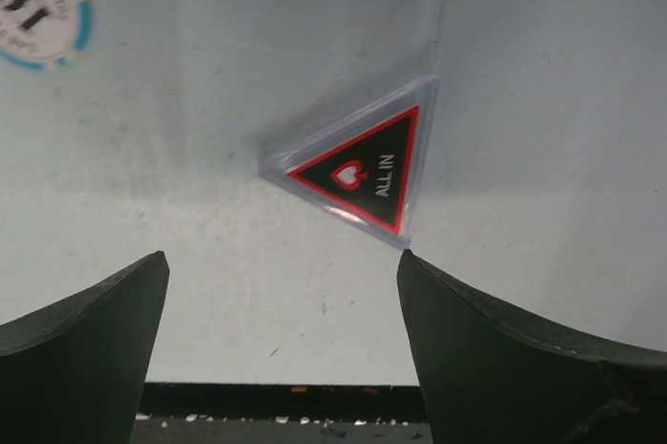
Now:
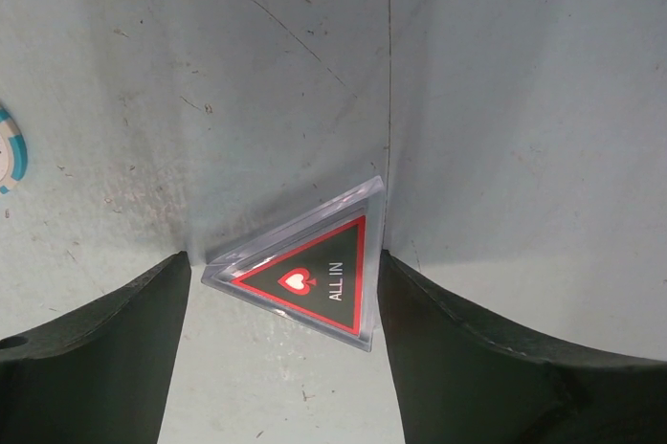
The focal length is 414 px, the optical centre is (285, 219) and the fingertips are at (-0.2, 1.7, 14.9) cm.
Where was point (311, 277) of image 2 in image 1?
[363, 170]
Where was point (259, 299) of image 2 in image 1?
[312, 193]
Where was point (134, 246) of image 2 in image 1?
[182, 134]
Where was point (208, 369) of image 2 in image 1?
[234, 276]
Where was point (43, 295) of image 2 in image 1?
[79, 187]
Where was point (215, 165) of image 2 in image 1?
[276, 49]
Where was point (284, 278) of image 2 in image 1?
[337, 172]
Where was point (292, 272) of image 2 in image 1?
[345, 165]
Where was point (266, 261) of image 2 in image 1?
[322, 153]
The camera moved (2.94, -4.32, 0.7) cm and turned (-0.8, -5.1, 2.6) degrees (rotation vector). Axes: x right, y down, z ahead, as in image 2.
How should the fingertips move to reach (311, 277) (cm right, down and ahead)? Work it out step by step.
Match in image 1: (363, 170)
Lens distortion: small
Corrected for the turn = (363, 170) rotated by (0.8, 5.1, -2.6) degrees = (400, 159)
Disparity in y = 159 - 277 = -118 px
Pixels from centre = 159 - 219 = -60 px
Depth = (focal length × move down - pixels from centre × move ahead) / disparity = (414 × (-4.32) - (-60) × 0.7) / (-118) = (-1788.48 - (-42)) / (-118) = -1746.48 / (-118) = 14.8 cm
Right of the camera = (x - centre x) × depth / focal length = (311 - 285) × 14.8 / 414 = 0.9 cm
Down from the camera = (y - centre y) × depth / focal length = (277 - 219) × 14.8 / 414 = 2.1 cm
From the fingertips = (right, down, depth) - fingertips = (0.9, 2.1, 14.8) - (-0.2, 1.7, 14.9) = (1.1, 0.4, -0.1) cm
Between the fingers? yes
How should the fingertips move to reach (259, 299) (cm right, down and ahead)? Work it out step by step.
Match in image 1: (312, 193)
Lens distortion: small
Corrected for the turn = (312, 193) rotated by (0.8, 5.1, -2.6) degrees = (348, 185)
Disparity in y = 185 - 299 = -114 px
Pixels from centre = 185 - 219 = -34 px
Depth = (focal length × move down - pixels from centre × move ahead) / disparity = (414 × (-4.32) - (-34) × 0.7) / (-114) = (-1788.48 - (-23.8)) / (-114) = -1764.68 / (-114) = 15.5 cm
Right of the camera = (x - centre x) × depth / focal length = (259 - 285) × 15.5 / 414 = -1.0 cm
Down from the camera = (y - centre y) × depth / focal length = (299 - 219) × 15.5 / 414 = 3.0 cm
From the fingertips = (right, down, depth) - fingertips = (-1.0, 3.0, 15.5) - (-0.2, 1.7, 14.9) = (-0.8, 1.3, 0.6) cm
Between the fingers? maybe
